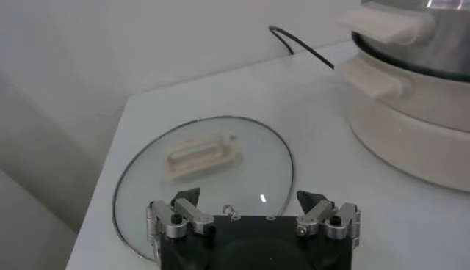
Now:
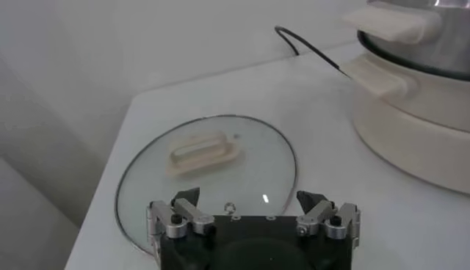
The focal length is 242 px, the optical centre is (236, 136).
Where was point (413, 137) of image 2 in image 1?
[408, 137]
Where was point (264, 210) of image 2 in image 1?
[263, 211]
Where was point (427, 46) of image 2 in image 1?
[420, 47]
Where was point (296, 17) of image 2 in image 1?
[290, 17]
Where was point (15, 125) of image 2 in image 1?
[8, 130]
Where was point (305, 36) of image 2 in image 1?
[299, 36]
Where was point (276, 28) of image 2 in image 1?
[270, 27]
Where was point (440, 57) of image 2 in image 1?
[434, 58]
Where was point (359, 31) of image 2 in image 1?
[353, 33]
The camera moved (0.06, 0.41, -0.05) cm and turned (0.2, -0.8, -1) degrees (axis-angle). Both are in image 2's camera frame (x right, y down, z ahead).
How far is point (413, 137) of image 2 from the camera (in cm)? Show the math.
In image 1: (408, 137)
Lens distortion: small
With the camera's turn undone = (408, 137) rotated by (-0.2, 0.8, 1) degrees = (413, 141)
Shift in y = 141 - 137 = 4 px, too small to triangulate
Depth by eye ~ 28.0 cm
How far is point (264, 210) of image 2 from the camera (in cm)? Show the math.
In image 1: (263, 211)
Lens distortion: small
With the camera's turn undone = (263, 211) rotated by (-0.2, 0.8, 1) degrees = (265, 213)
Shift in y = 213 - 210 = 3 px, too small to triangulate
Depth by eye ~ 30.9 cm
